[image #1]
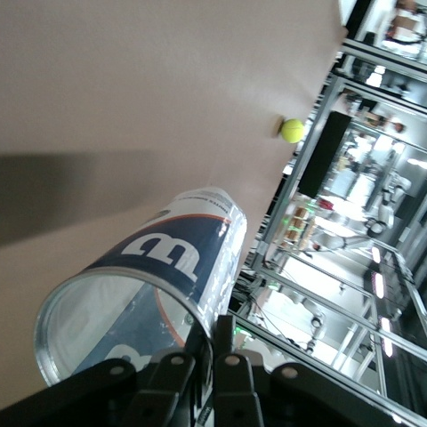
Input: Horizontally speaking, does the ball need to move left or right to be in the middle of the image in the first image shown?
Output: Left.
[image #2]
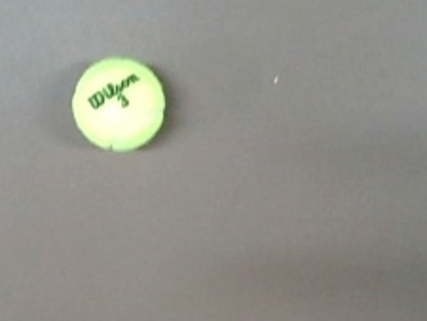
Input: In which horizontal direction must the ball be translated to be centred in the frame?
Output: Right.
